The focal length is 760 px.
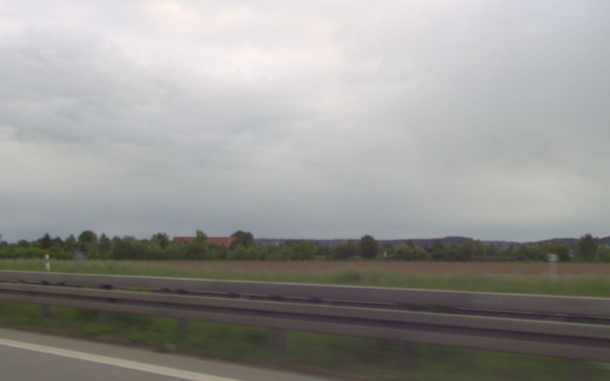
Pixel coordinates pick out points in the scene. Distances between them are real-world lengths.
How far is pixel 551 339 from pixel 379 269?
24.2 m

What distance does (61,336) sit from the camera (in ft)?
38.8

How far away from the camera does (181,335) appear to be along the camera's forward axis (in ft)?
37.7

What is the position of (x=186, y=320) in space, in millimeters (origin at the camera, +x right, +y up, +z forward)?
(-1587, -1701, 10216)

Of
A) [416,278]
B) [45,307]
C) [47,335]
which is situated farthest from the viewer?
[416,278]

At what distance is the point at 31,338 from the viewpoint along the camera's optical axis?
39.4ft

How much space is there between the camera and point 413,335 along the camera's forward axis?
7.62 m

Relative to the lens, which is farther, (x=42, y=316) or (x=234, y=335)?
(x=42, y=316)

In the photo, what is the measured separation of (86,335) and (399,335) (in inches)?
223

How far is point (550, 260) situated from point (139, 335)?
16.3m

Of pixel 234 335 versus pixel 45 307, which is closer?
pixel 234 335

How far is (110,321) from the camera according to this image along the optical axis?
12539mm

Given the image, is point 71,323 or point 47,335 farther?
point 71,323

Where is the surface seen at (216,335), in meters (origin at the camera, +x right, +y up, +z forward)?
(-1.33, -2.13, 11.44)

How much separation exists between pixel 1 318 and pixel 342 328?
9.22m

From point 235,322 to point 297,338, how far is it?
1422 mm

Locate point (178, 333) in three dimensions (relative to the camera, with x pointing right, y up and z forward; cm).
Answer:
(-177, -196, 1071)

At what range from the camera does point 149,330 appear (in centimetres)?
1107

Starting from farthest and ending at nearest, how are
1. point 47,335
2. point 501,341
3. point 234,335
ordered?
point 47,335 → point 234,335 → point 501,341

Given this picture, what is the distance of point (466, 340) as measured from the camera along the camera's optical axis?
7221mm

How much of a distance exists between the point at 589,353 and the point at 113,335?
24.9 ft

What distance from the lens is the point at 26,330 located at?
12570mm

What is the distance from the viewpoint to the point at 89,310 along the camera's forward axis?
469 inches
